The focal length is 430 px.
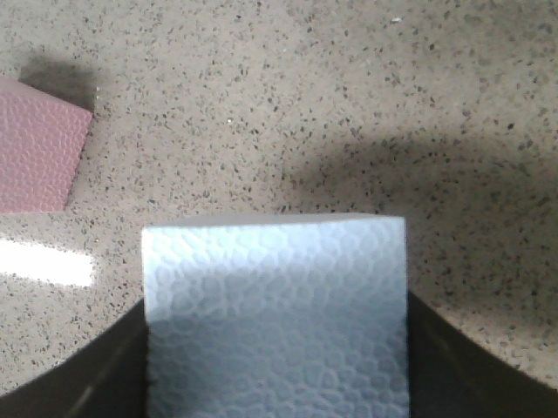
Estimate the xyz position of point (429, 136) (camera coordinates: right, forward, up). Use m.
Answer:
(0.065, 0.184, 0.027)

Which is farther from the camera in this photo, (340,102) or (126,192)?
(126,192)

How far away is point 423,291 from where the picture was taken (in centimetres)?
18.5

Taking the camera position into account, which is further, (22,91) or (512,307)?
(22,91)

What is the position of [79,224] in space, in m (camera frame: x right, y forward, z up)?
(-0.111, 0.243, -0.014)

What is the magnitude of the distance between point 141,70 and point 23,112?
0.202 feet

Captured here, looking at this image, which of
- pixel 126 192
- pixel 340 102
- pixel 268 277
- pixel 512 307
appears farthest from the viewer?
pixel 126 192

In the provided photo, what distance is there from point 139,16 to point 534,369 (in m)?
0.248

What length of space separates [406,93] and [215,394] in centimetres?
14.6

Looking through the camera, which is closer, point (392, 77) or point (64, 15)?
point (392, 77)

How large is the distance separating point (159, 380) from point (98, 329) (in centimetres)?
16.7

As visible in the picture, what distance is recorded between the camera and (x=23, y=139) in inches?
8.00

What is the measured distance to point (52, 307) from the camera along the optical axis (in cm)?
25.0

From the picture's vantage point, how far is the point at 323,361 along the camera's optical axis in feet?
0.318

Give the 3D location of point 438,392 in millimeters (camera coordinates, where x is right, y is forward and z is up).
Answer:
(30, 80, -36)

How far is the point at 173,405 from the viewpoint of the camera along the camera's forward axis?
0.094 m

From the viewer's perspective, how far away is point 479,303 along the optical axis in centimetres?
17.8

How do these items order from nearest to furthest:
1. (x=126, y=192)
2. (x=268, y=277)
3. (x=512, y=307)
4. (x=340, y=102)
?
(x=268, y=277) → (x=512, y=307) → (x=340, y=102) → (x=126, y=192)

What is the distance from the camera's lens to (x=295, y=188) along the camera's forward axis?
7.99 inches

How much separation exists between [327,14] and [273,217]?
0.394 feet

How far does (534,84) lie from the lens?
6.76 inches

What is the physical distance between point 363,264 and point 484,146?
4.32 inches

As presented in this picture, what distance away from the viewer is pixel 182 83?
22.3 cm
